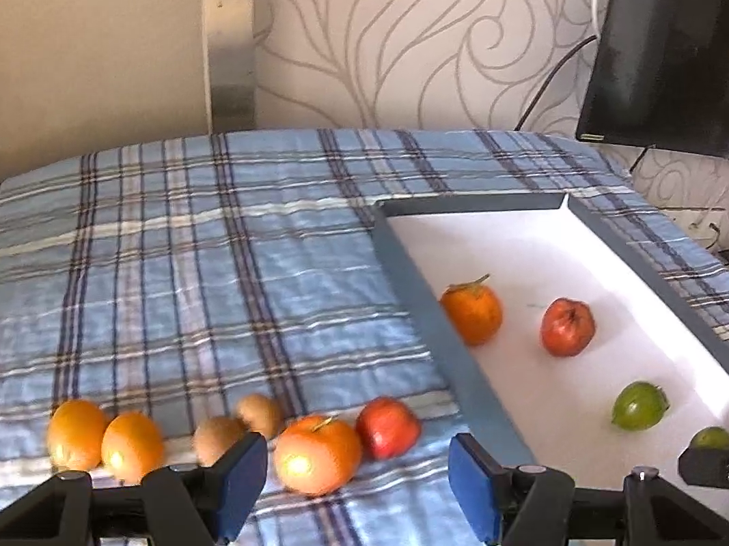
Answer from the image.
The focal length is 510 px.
width (the red fruit at pixel (x=387, y=428)): 0.028 m
the TV at pixel (x=722, y=34) depth (from camera): 0.560 m
estimated depth of the red fruit at pixel (x=387, y=428): 0.232 m
